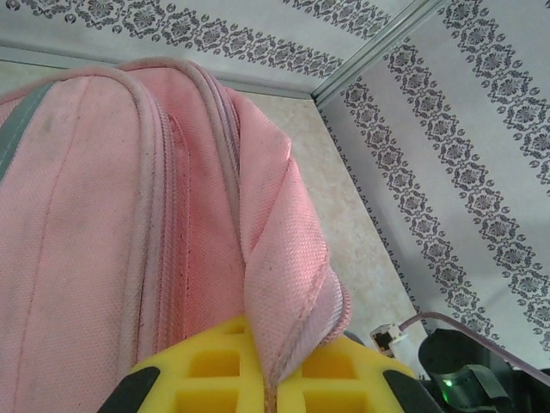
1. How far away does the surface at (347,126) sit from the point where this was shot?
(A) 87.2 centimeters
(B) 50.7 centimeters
(A)
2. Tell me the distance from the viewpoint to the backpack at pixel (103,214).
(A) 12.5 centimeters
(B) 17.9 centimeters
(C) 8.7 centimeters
(A)
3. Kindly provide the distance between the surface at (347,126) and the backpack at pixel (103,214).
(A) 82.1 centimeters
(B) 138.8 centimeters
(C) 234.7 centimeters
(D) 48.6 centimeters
(A)
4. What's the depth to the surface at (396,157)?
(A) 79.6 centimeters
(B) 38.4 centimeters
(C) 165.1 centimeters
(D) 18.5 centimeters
(A)
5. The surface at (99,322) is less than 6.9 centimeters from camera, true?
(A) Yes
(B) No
(B)
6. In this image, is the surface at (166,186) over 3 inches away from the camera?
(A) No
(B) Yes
(B)
